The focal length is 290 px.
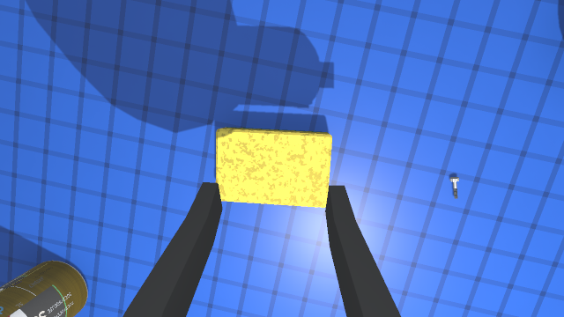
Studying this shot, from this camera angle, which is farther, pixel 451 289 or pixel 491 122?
pixel 451 289

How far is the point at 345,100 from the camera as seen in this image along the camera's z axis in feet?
0.854

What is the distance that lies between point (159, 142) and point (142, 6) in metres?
0.123

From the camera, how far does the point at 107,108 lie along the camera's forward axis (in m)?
0.275

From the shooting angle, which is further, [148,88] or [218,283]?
[218,283]

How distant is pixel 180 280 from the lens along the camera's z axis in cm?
11.6

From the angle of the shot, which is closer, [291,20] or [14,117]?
[291,20]

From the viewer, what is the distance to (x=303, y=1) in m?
0.249

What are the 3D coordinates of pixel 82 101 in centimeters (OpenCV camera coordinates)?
(-19.2, -5.5, 27.6)

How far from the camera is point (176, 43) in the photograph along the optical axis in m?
0.261

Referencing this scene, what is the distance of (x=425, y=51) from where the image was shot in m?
0.249

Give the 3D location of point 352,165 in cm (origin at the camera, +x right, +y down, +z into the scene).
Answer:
(6.7, 0.7, 27.0)

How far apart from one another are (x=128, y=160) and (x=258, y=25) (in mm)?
180

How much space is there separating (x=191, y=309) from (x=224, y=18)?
29.3 centimetres

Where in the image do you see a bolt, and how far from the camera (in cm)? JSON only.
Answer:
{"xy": [455, 186], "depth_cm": 26.2}

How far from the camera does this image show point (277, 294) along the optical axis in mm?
296

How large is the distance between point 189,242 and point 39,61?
0.885 ft

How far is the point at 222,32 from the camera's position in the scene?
0.844 ft

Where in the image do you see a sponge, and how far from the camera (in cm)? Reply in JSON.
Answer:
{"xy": [273, 165], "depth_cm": 24.6}
